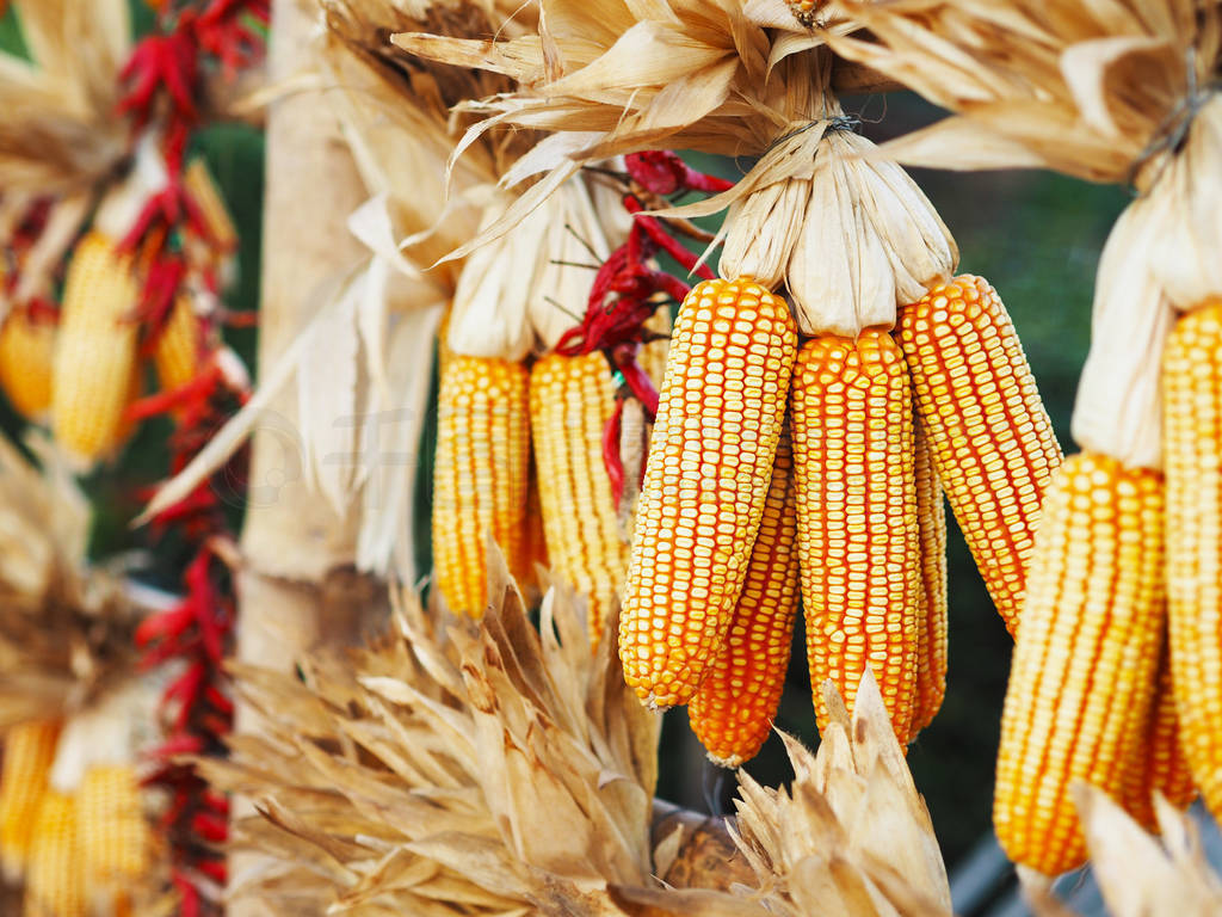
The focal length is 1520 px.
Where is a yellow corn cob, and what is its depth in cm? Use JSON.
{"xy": [704, 481], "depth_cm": 59.2}
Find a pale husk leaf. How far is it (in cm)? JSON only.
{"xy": [1124, 348], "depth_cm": 51.8}
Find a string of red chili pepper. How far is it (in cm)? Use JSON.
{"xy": [637, 288], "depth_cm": 71.0}
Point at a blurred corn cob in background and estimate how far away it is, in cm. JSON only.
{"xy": [96, 350], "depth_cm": 119.3}
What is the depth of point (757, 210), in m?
0.620
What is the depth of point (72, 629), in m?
1.217
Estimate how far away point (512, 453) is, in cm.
76.6
